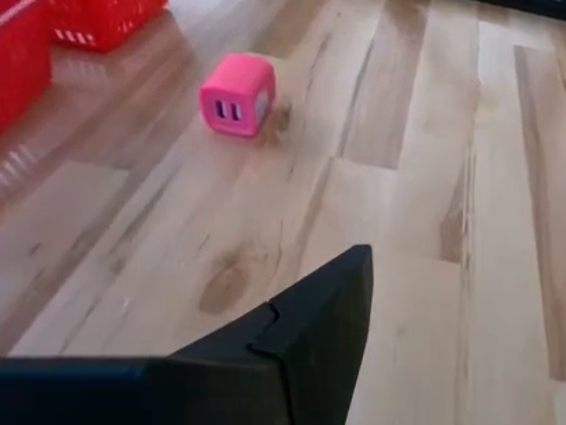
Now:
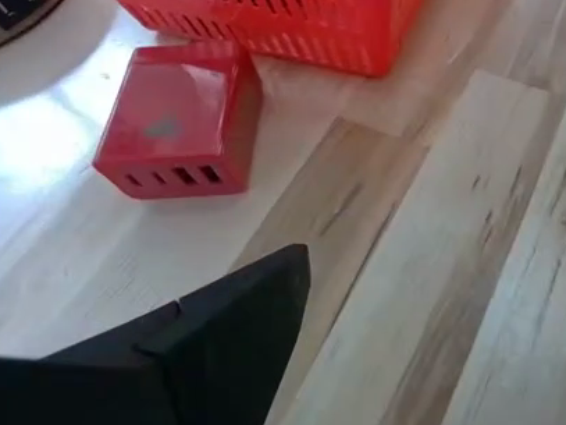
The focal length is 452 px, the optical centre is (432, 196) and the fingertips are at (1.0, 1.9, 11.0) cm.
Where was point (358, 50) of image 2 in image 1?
out of view
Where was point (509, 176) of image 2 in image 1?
[71, 239]
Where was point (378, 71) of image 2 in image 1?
out of view
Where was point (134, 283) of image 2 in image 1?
out of view
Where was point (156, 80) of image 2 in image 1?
out of view
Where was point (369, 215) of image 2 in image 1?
out of view
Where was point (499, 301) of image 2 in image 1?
[30, 336]
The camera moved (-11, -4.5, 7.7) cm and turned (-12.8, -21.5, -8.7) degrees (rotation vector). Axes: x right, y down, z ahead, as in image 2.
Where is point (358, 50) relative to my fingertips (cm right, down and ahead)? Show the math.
In image 1: out of view, so can't triangulate
Estimated depth ≈ 18.9 cm
Right of the camera = (x − centre x) × depth / focal length = (358 − 432) × 18.9 / 452 = -3.1 cm
Down from the camera = (y − centre y) × depth / focal length = (50 − 196) × 18.9 / 452 = -6.1 cm
Offset = (right, down, depth) − fingertips = (-3.1, -6.1, 18.9) − (1.0, 1.9, 11.0) = (-4.1, -8.0, 7.9) cm
Between the fingers? no
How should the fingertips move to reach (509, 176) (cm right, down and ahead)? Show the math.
In image 1: (71, 239)
Lens distortion: small
Corrected for the turn = (71, 239) rotated by (12.8, 21.5, 8.7) degrees = (295, 104)
Disparity in x = 295 − 509 = -214 px
Pixels from centre = 295 − 432 = -137 px
Depth = (focal length × move right − pixels from centre × move ahead) / disparity = (452 × (-11) − (-137) × 7.7) / (-214) = (-4972 − (-1054.9)) / (-214) = -3917.1 / (-214) = 18.3 cm
Right of the camera = (x − centre x) × depth / focal length = (509 − 432) × 18.3 / 452 = 3.1 cm
Down from the camera = (y − centre y) × depth / focal length = (176 − 196) × 18.3 / 452 = -0.8 cm
Offset = (right, down, depth) − fingertips = (3.1, -0.8, 18.3) − (1.0, 1.9, 11.0) = (2.1, -2.7, 7.3) cm
Between the fingers? no
